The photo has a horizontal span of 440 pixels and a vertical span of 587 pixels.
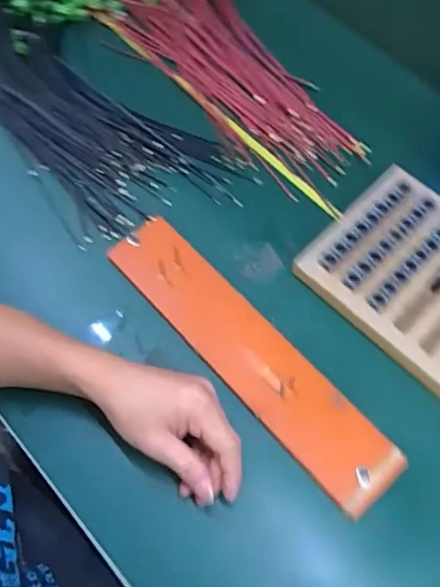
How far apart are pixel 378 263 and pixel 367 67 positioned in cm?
28.9

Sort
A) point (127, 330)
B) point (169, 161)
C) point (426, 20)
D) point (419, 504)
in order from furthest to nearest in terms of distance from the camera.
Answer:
point (426, 20) → point (169, 161) → point (127, 330) → point (419, 504)

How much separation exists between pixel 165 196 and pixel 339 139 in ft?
0.703

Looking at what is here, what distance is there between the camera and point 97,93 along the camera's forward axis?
0.632m

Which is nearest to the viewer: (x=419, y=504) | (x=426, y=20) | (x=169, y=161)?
(x=419, y=504)

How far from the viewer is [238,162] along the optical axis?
613 millimetres

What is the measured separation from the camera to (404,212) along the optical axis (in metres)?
0.561

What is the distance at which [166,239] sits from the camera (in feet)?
1.788

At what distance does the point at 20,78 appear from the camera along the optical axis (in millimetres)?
633

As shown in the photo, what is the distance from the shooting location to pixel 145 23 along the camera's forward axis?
26.54 inches

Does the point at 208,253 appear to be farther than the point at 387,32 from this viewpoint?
No

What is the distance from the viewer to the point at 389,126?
668 millimetres

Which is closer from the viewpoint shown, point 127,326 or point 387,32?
point 127,326

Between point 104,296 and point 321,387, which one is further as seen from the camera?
point 104,296

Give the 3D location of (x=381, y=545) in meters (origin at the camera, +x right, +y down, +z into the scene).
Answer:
(0.143, 0.224, 0.476)

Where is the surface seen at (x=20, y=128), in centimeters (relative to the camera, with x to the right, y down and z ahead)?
(-21.7, -18.0, 60.2)

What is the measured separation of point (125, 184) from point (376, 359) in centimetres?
31.9

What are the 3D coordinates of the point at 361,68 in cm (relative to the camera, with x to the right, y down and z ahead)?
(17.6, -27.9, 67.2)

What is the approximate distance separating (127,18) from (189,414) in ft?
1.662

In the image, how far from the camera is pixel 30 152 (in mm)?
598

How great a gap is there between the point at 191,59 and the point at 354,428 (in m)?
0.463

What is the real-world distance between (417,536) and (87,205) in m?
0.451

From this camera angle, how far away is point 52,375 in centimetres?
46.3
